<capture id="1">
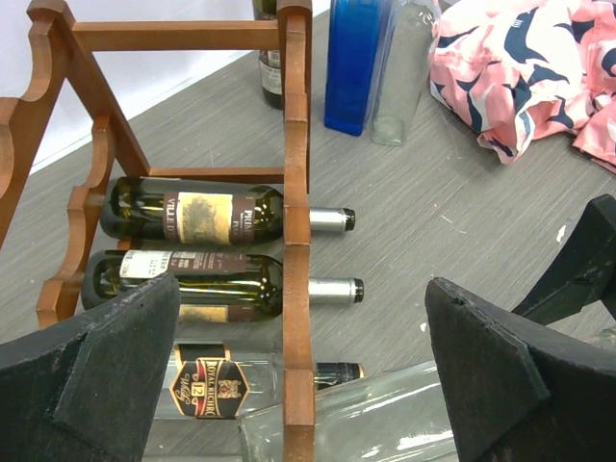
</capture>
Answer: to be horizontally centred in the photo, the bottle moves right.
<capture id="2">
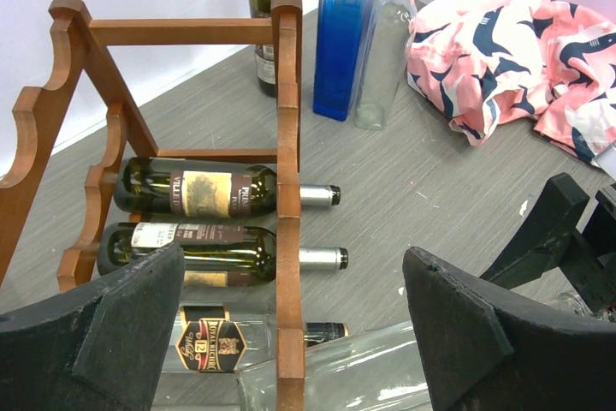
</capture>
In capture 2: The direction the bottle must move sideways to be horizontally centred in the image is right.
